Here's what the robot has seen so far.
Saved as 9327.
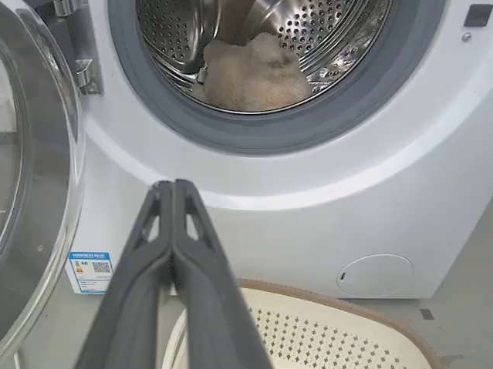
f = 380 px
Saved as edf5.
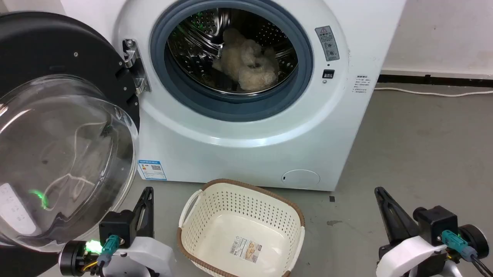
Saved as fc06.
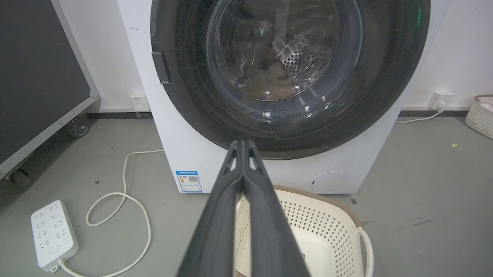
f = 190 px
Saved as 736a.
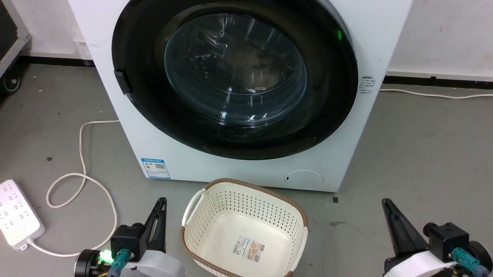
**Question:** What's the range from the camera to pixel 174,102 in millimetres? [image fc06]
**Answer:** 419 mm

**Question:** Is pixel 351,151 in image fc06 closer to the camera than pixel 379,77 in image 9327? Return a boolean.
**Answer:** false

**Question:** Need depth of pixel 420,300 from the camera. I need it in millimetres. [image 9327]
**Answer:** 734 mm

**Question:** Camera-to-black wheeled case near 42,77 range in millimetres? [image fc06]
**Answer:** 750 mm

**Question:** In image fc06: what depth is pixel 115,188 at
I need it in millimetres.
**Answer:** 732 mm

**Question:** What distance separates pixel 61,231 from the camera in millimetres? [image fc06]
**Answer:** 562 mm

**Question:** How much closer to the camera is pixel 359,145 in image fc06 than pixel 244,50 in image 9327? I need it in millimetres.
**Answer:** 131 mm

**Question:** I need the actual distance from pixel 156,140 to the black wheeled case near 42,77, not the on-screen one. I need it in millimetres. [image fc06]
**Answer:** 533 mm

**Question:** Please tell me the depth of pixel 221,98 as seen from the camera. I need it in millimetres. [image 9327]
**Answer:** 685 mm

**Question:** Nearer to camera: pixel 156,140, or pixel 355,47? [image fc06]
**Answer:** pixel 355,47

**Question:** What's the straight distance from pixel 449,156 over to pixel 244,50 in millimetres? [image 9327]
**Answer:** 344 mm

